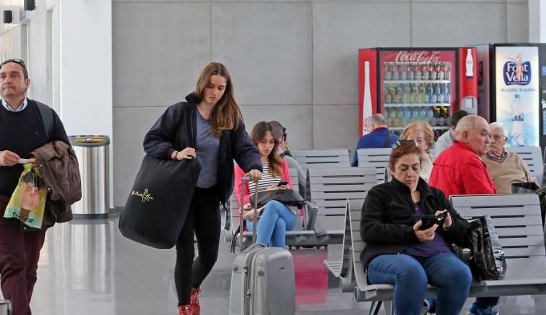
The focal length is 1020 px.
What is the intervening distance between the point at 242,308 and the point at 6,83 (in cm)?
185

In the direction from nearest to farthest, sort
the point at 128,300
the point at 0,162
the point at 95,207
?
the point at 0,162 < the point at 128,300 < the point at 95,207

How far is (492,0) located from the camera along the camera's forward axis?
14500 millimetres

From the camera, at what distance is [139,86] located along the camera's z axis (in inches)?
526

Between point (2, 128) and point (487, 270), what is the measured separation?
2865 mm

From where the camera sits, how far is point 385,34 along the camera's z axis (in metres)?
14.2

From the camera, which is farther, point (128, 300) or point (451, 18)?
point (451, 18)

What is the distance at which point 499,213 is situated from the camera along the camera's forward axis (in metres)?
6.44

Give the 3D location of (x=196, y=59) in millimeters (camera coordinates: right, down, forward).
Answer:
(-1023, -1302, 13553)

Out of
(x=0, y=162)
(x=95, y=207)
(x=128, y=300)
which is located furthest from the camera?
(x=95, y=207)

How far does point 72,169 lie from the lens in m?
5.80

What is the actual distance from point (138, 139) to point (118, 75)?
0.88 meters

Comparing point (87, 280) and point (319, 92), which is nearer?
point (87, 280)

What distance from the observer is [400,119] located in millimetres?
14064

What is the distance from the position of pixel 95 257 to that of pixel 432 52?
20.6ft

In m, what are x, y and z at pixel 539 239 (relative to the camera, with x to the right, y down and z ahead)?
(1.67, 0.51, 6.51)

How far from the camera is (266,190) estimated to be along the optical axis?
837 cm

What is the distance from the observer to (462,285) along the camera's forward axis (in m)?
5.63

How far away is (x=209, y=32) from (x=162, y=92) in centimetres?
101

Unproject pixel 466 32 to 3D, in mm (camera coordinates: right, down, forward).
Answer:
(2707, -1753, 14430)

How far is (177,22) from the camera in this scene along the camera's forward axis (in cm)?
1346

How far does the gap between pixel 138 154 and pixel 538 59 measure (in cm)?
562

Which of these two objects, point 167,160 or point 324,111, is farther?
point 324,111
